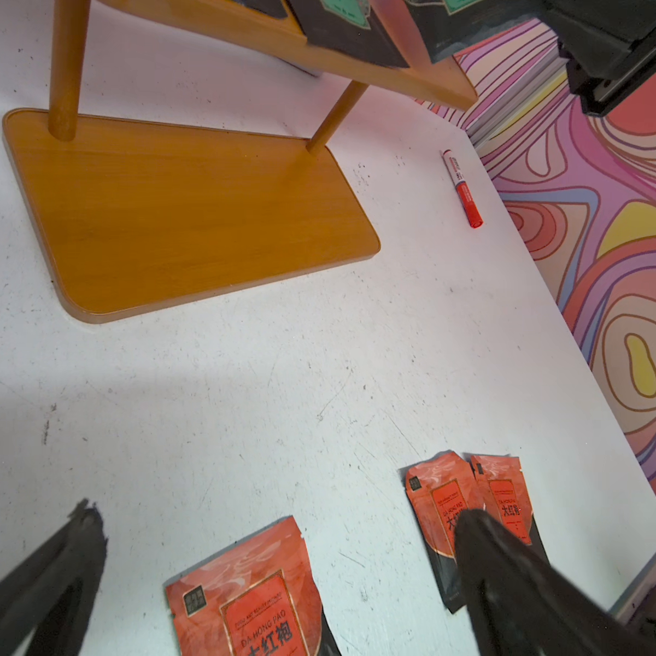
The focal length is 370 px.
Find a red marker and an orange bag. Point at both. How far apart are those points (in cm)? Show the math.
Red marker: pixel (446, 156), depth ≈ 61.3 cm
Orange bag: pixel (246, 602), depth ≈ 18.3 cm
Offset in the image plane ≈ 49.2 cm
Depth offset = 61.3 - 18.3 = 43.0 cm
Distance = √(offset in the image plane² + depth offset²) = √(49.2² + 43.0²) = 65.3 cm
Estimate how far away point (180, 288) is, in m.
0.23
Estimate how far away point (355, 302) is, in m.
0.33
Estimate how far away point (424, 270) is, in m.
0.43
